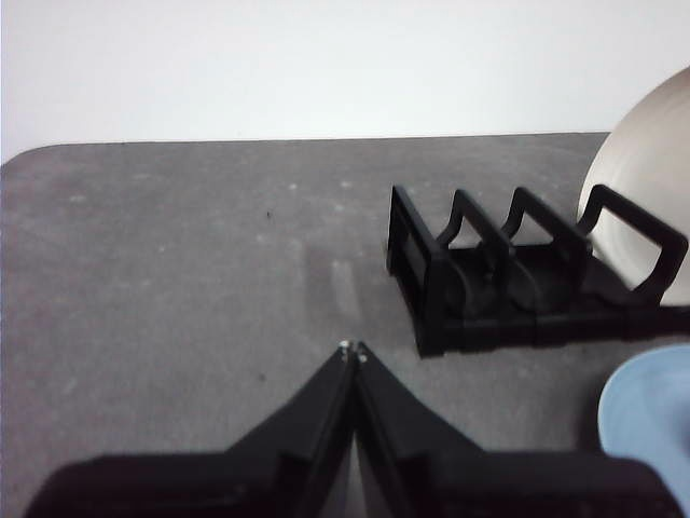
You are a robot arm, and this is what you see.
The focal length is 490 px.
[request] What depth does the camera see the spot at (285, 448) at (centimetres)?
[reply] 8.0cm.
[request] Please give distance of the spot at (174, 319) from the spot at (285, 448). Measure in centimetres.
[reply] My estimate is 29.9cm.
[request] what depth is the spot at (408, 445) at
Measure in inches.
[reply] I'd say 3.2in.
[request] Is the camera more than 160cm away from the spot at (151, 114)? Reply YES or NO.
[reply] NO
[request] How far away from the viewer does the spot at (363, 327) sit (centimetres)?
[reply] Somewhere near 35.1cm.
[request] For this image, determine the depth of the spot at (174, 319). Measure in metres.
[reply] That's 0.354m.
